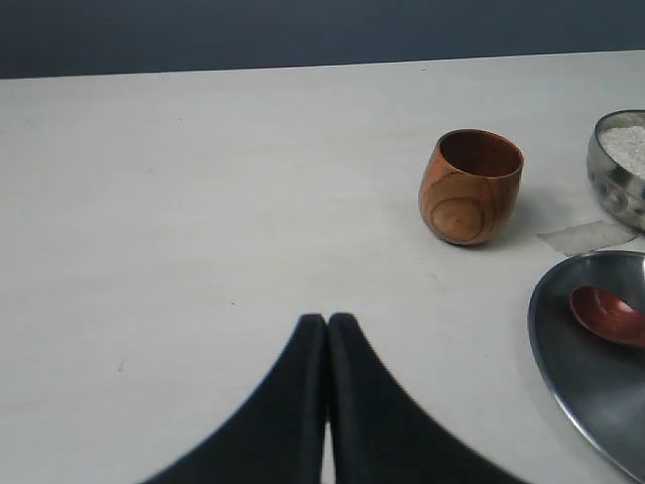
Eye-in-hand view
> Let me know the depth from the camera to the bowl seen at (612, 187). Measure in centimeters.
Around 41.4 cm.
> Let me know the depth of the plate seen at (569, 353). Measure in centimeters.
Around 34.0 cm.
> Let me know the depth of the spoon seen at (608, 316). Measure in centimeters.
Around 35.5 cm.
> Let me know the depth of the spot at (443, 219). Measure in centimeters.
Around 39.0 cm.
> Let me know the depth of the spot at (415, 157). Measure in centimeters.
Around 50.5 cm.
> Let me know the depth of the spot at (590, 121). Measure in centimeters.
Around 57.8 cm.
